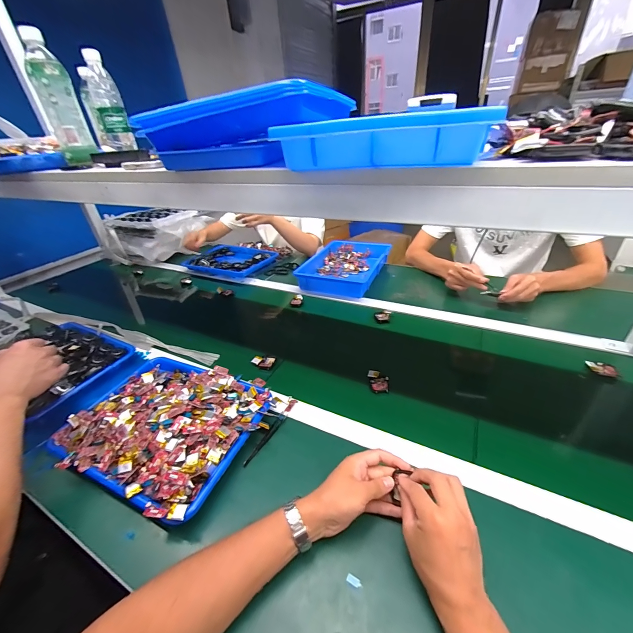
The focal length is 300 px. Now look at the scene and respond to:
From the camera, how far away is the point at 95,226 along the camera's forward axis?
1201 mm

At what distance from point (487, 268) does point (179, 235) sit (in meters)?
1.178

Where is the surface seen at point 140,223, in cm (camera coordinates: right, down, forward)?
(-71.2, -37.8, 119.6)

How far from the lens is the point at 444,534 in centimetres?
30.4

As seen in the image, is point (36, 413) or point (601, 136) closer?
point (601, 136)

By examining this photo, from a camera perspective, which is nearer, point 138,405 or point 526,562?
point 526,562

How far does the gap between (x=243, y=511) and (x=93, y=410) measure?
1.080 feet

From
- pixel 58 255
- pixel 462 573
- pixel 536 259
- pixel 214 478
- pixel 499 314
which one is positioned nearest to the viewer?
pixel 462 573

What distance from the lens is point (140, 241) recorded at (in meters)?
1.197

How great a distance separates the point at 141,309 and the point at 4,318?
57.0 centimetres

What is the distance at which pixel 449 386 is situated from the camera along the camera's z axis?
1200 mm

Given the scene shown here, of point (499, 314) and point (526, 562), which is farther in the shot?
point (499, 314)

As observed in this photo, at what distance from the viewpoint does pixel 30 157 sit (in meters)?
0.592

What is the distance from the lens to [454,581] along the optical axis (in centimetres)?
29.1

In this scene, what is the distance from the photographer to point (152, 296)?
141.1 cm

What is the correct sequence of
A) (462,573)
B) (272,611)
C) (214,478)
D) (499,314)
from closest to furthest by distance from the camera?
(462,573), (272,611), (214,478), (499,314)

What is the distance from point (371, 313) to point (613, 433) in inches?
23.52

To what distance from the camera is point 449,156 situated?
274 mm

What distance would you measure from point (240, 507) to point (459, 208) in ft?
1.645

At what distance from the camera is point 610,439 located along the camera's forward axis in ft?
2.166

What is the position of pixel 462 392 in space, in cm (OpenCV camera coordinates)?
(57.3, 29.8, 116.0)

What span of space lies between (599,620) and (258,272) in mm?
1025

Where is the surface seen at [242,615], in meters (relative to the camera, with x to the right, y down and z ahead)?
(-0.081, 0.330, 0.326)
